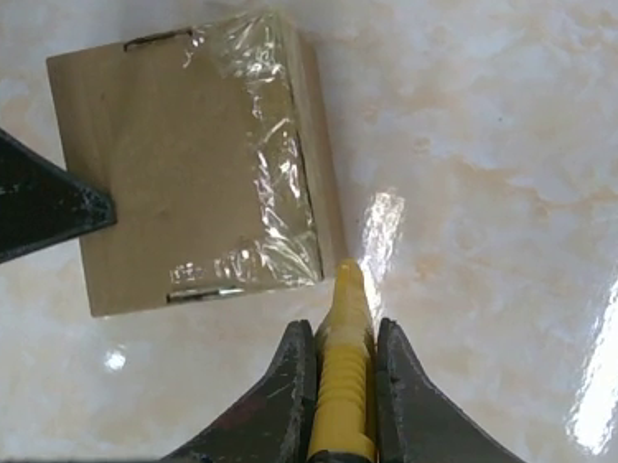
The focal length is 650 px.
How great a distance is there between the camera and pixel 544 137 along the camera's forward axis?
29.5cm

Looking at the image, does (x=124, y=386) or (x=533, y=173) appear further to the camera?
(x=124, y=386)

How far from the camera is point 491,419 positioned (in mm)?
305

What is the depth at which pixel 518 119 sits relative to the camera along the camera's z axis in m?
0.297

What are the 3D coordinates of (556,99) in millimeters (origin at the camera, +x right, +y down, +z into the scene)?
(116, -62, 293)

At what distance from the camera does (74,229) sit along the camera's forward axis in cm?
26.3

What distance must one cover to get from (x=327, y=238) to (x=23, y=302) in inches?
7.23

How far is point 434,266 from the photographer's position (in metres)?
0.308

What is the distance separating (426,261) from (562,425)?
0.103 meters

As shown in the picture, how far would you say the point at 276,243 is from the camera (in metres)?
0.263

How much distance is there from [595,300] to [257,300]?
164 millimetres

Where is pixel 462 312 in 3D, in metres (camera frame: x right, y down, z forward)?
(0.074, 0.039, 0.306)

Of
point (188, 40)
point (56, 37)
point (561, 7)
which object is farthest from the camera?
point (56, 37)

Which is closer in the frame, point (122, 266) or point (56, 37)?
point (122, 266)

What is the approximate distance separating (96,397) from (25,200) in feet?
0.469

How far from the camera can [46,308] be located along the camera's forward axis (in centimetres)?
35.4

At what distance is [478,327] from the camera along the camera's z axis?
30.5 cm

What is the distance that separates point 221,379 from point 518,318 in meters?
0.152

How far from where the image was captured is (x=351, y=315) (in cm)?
14.6

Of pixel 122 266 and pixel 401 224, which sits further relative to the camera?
pixel 401 224

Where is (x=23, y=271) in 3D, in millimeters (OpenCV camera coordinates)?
(-150, 21, 356)

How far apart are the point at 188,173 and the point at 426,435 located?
20.3cm

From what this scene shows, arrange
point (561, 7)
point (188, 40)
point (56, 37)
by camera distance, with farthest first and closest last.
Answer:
point (56, 37)
point (561, 7)
point (188, 40)
